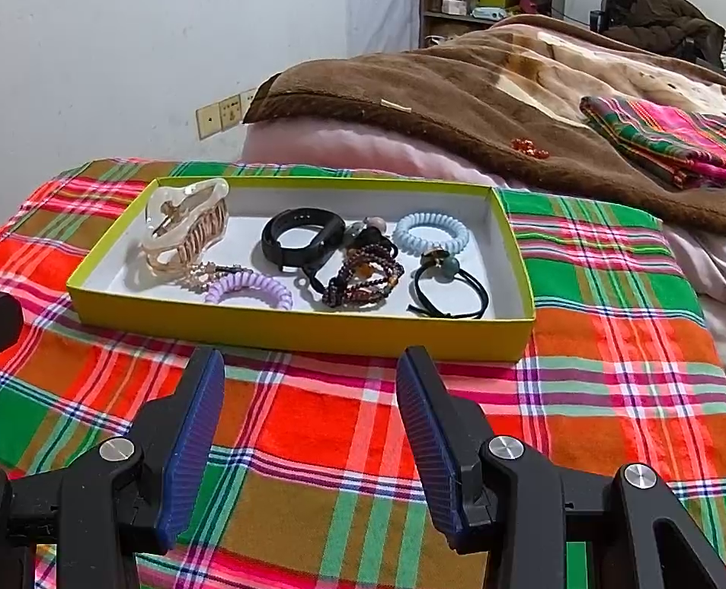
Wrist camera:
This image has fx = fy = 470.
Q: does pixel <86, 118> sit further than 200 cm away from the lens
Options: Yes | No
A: No
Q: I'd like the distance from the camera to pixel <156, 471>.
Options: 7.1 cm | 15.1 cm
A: 7.1 cm
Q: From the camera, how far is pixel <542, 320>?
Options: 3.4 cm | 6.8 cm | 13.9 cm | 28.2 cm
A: 28.2 cm
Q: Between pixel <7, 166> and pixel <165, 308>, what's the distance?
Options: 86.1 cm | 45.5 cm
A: 86.1 cm
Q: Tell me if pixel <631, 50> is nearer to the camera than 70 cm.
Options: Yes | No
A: No
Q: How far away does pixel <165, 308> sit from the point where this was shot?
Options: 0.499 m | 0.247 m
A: 0.247 m
